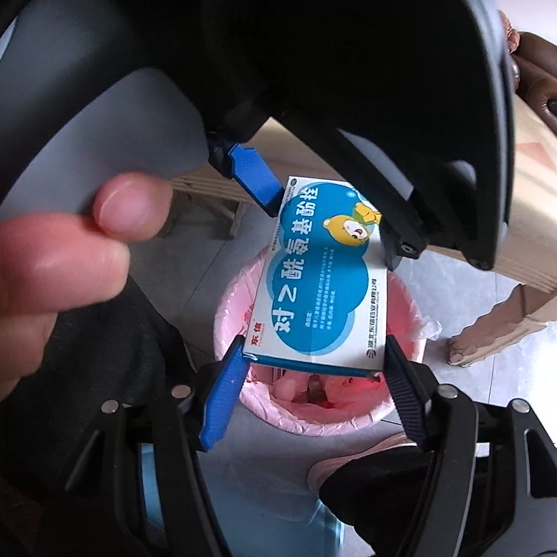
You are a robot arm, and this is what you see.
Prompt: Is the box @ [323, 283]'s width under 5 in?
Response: Yep

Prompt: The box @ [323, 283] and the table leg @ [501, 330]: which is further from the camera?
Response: The table leg is the more distant one.

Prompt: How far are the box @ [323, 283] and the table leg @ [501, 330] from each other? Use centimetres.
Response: My estimate is 41.4 cm.

